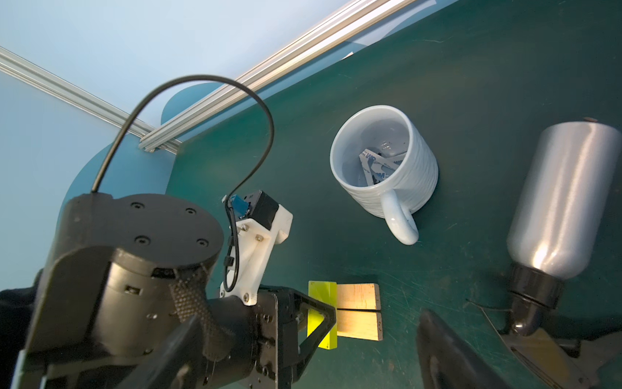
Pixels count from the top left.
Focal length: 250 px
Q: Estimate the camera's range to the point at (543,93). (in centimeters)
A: I'd say 25.5 cm.
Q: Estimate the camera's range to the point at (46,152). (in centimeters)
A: I'd say 55.5 cm.
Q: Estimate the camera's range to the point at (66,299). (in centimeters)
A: I'd say 10.2 cm.
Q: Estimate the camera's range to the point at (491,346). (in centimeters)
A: I'd say 22.3 cm.
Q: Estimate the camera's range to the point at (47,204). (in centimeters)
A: I'd say 54.9 cm.
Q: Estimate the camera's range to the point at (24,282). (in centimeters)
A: I'd say 50.8 cm.
